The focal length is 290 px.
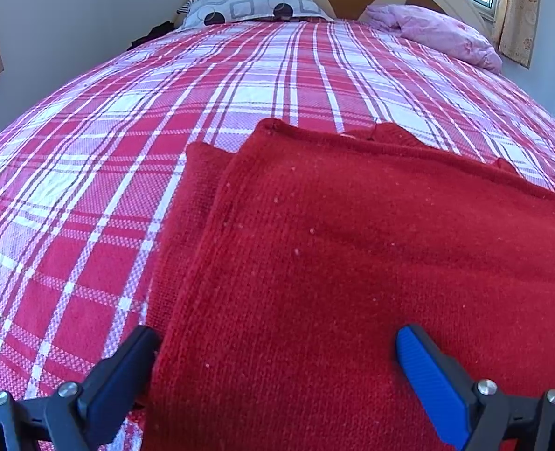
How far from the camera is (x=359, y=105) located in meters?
0.278

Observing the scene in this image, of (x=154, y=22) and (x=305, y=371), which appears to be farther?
(x=154, y=22)

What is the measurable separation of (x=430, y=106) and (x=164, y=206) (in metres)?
0.349

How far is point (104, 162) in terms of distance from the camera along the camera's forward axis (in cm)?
21.0

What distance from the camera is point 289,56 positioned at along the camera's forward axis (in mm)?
449

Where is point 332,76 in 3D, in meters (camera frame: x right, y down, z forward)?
(0.075, -0.206, 0.350)

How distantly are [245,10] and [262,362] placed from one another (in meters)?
1.188

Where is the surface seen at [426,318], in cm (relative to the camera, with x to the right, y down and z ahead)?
(6.1, 3.7, 10.0)

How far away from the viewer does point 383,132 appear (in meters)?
0.218

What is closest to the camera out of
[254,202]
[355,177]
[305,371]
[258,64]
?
[305,371]

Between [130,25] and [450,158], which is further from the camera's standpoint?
[130,25]

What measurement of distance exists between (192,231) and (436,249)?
12.2 cm

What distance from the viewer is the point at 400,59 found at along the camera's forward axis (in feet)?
1.785

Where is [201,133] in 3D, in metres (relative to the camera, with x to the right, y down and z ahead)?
(-0.064, -0.079, 0.229)

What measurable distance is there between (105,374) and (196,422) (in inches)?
1.29

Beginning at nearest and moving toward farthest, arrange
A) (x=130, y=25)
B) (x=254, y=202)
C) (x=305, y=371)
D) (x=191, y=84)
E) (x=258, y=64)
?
(x=305, y=371)
(x=254, y=202)
(x=191, y=84)
(x=258, y=64)
(x=130, y=25)

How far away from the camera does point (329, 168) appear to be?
157mm

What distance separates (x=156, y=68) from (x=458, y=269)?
521 mm

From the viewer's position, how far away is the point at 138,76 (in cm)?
38.8

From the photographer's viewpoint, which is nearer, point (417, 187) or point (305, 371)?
point (305, 371)

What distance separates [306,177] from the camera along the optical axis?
0.144 meters

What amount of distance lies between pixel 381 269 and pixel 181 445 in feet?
0.336

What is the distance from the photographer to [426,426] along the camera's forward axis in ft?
0.235
